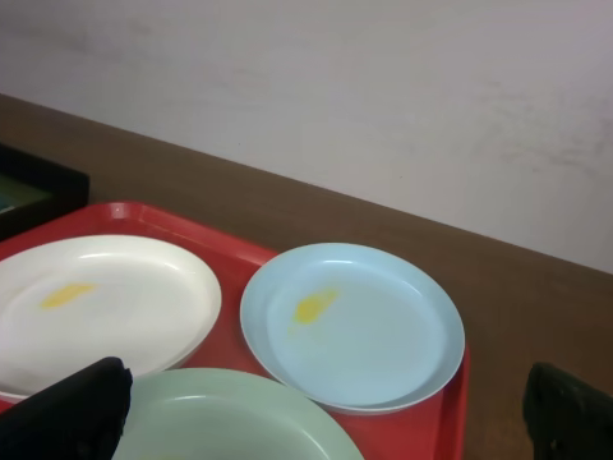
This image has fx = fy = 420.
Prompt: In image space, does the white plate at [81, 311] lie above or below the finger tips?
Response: above

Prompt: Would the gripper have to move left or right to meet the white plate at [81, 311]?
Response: left

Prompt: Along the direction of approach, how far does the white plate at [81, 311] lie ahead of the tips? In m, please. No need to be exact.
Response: 0.20

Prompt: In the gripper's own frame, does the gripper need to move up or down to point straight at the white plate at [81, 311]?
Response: down

